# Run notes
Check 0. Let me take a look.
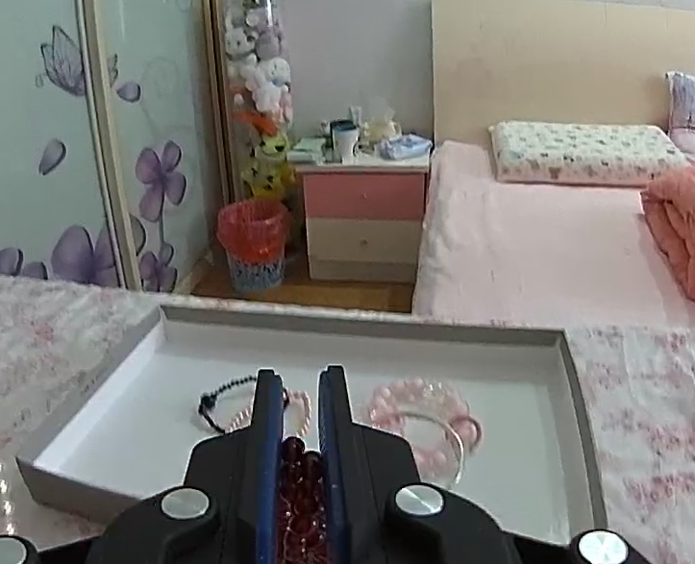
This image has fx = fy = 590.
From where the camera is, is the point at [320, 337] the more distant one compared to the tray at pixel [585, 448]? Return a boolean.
true
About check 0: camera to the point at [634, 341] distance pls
Close to 45.4cm.
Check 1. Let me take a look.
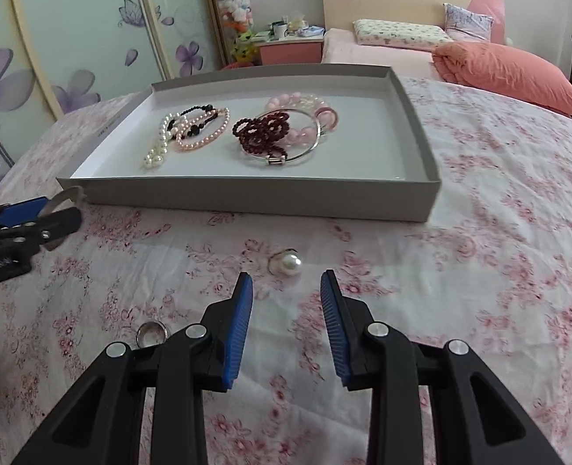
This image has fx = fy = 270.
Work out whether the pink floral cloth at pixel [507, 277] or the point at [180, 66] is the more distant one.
That's the point at [180, 66].
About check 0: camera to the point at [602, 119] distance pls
It's roughly 201.1cm from the lens.
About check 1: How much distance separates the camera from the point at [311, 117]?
Roughly 22.0cm.
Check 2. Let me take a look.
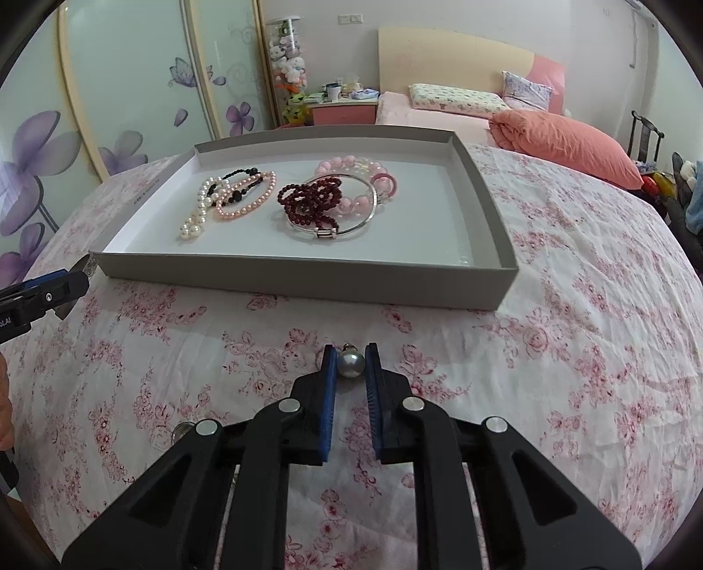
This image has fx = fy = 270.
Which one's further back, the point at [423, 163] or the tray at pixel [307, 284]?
The point at [423, 163] sits farther back.
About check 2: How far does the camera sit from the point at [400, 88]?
Somewhere near 155.3cm.
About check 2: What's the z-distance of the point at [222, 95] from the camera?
It's about 118.1cm away.
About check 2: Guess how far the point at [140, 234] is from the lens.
About 21.3cm.
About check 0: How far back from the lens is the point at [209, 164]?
It's about 227.8cm away.
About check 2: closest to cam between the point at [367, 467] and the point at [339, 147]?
The point at [367, 467] sits closer.
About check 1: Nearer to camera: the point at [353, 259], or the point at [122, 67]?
Pretty sure it's the point at [353, 259].
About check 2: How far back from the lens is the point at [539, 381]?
Roughly 10.8cm from the viewpoint.
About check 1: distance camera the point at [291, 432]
9.7cm or so.
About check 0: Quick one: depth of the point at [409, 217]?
Close to 203.0cm.
